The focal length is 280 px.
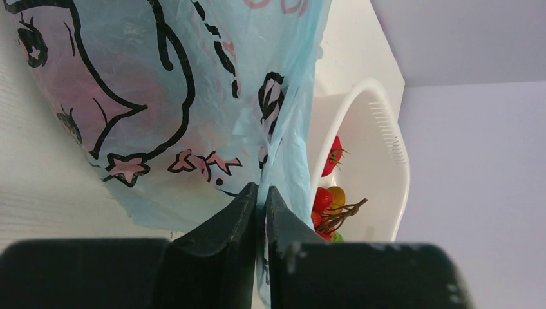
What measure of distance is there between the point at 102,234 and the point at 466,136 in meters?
0.981

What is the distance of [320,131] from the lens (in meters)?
0.291

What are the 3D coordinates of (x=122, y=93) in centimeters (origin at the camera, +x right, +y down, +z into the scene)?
(-9.1, -3.9, 16.8)

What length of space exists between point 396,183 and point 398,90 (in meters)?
0.522

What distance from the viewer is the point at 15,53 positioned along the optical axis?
0.198m

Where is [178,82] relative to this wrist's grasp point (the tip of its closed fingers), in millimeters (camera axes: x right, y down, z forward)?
(-48, -60, 8)

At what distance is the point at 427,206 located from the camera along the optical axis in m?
0.855

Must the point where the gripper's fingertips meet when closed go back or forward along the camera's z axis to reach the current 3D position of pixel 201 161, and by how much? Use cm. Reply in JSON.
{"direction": "forward", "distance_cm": 2.6}

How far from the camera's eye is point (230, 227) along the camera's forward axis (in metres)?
0.087

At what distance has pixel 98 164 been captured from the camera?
0.665ft

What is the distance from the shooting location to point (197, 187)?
19.2cm

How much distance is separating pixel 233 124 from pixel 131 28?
0.247 ft

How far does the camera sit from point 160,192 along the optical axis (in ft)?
0.694

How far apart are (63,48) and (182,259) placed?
0.588ft

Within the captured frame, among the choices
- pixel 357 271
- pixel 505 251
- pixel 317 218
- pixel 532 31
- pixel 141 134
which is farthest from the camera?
pixel 505 251

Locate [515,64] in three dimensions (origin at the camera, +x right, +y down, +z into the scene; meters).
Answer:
(0.670, -0.256, 0.755)

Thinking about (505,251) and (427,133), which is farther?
(427,133)

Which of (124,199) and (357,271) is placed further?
(124,199)

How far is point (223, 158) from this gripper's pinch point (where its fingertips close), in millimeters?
30

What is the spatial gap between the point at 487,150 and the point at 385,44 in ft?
1.429

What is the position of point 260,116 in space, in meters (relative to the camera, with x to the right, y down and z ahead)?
(-0.005, -0.020, 0.135)

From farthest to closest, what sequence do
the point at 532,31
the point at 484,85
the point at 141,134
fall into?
the point at 484,85 → the point at 532,31 → the point at 141,134

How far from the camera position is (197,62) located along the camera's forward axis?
14.7 cm

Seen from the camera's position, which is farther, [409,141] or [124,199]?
[409,141]

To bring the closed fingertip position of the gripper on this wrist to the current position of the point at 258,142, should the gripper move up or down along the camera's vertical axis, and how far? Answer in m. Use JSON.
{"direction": "up", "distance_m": 0.025}

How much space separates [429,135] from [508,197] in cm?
27.8

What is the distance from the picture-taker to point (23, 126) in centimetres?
20.5
